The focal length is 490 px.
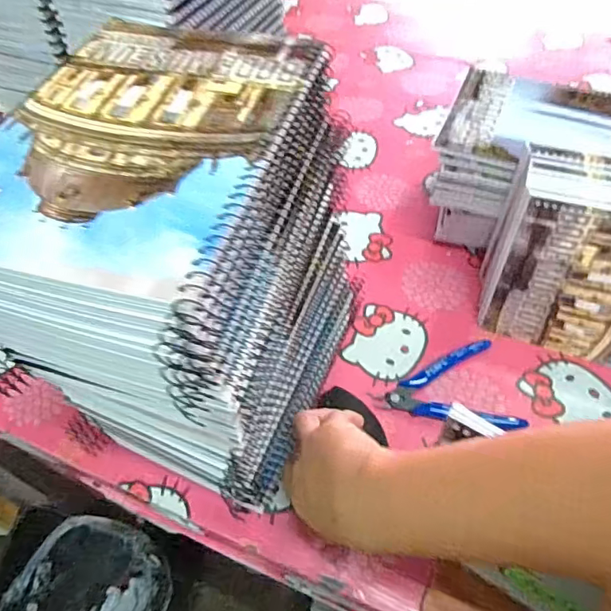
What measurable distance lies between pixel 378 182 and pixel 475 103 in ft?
0.49

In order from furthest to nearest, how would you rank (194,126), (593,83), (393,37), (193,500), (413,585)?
(393,37) → (593,83) → (193,500) → (413,585) → (194,126)

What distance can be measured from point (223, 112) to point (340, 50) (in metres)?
0.66

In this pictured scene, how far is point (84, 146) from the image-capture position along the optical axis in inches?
9.42

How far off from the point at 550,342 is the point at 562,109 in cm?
23.6

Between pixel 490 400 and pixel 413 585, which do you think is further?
pixel 490 400

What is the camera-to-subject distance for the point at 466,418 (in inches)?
11.42

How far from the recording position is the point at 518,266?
0.45 meters

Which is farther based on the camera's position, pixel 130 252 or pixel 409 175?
pixel 409 175

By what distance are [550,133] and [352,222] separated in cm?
22.0

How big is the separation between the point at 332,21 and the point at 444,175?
0.56 meters

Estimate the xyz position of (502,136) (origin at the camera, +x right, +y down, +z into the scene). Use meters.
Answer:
(0.193, -0.167, 0.489)

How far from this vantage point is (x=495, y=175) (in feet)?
1.55

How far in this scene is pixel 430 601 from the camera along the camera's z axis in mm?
370

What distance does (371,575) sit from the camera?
1.260 feet

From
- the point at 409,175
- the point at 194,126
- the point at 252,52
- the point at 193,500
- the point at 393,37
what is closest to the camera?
the point at 194,126

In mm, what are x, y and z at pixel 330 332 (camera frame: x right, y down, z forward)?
(21, 23, 433)

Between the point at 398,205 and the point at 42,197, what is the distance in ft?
1.50

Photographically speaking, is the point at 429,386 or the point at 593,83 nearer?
the point at 429,386

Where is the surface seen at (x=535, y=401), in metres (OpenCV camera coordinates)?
(0.204, 0.084, 0.455)

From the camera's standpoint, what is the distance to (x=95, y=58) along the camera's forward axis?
286mm

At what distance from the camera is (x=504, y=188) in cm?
47.3

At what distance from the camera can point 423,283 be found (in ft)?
1.75
